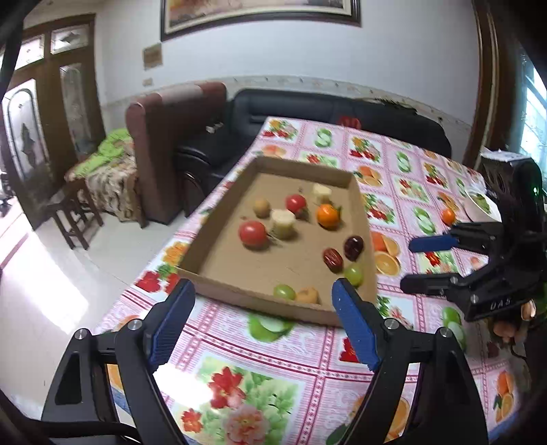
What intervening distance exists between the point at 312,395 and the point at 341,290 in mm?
119

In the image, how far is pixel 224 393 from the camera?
13.7cm

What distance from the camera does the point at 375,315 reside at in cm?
7.8

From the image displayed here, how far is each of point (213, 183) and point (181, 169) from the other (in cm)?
27.2

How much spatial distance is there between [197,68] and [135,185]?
130.9 cm

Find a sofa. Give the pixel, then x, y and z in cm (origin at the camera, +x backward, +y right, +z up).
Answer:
[308,110], at (-137.9, 33.7, 85.0)

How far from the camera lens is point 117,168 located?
4.667 ft

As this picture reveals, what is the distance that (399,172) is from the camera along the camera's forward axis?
18.63 inches

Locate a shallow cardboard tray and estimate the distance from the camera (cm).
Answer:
[219, 226], 29.2 cm

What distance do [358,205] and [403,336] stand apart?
0.288 metres

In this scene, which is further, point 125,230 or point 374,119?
point 125,230

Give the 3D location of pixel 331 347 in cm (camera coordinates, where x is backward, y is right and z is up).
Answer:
(-17.7, 6.9, -12.2)

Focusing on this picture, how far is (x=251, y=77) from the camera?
5.066 ft

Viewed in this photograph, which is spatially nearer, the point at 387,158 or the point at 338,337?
the point at 338,337

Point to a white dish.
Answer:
(479,205)

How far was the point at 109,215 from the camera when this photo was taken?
1.604 m

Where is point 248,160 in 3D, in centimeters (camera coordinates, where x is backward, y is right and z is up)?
(-48.9, -3.5, 15.4)

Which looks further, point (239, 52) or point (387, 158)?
point (239, 52)

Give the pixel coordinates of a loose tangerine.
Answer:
(448,216)

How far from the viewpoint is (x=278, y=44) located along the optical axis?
4.251 feet

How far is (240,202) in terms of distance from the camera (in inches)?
13.93
